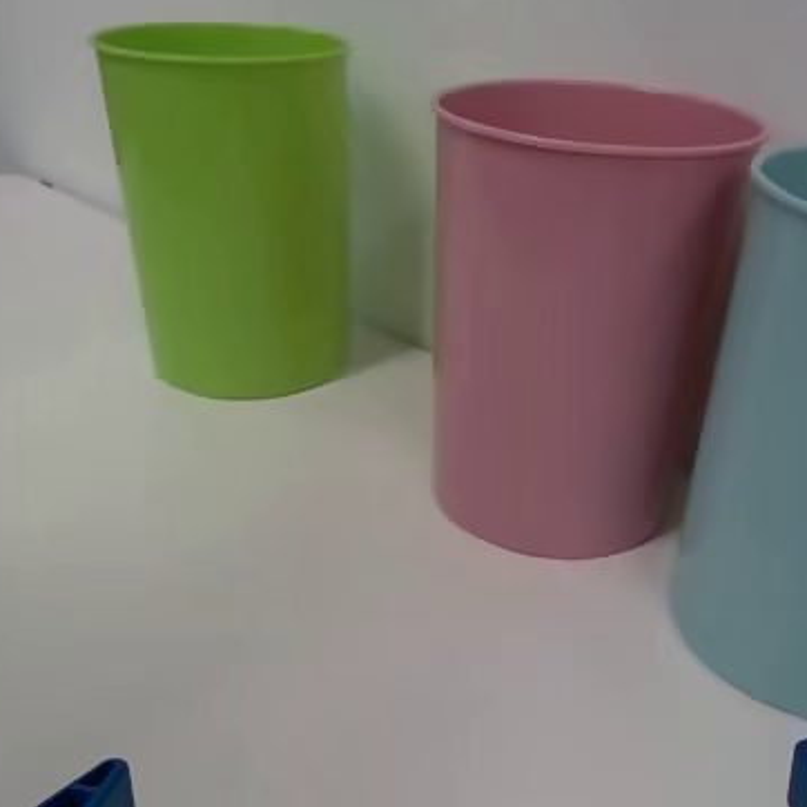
For my depth test, please say which of the lime green bin at (230, 203) and the pink bin at (576, 310) is the farther object. Reply in plain English.
=> In terms of distance to the camera, between the lime green bin at (230, 203) and the pink bin at (576, 310) the larger belongs to the lime green bin.
For a 22 centimeters opening, is the lime green bin at (230, 203) narrow enough?
=> yes
how far is the lime green bin at (230, 203) from the pink bin at (576, 310) in real life
Report lengths in centimetres. Reply in plain English.
=> A string stretched from the pink bin at (576, 310) to the lime green bin at (230, 203) would measure 26.0 centimeters.
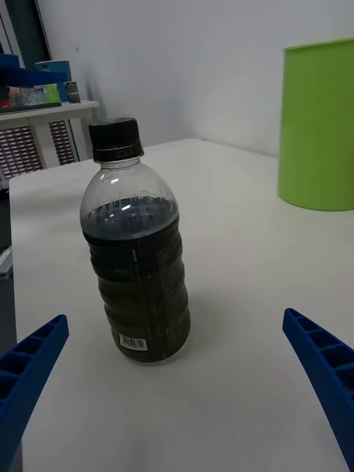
For a 9 centimeters opening, is the bottle at (140, 251) narrow enough?
=> yes
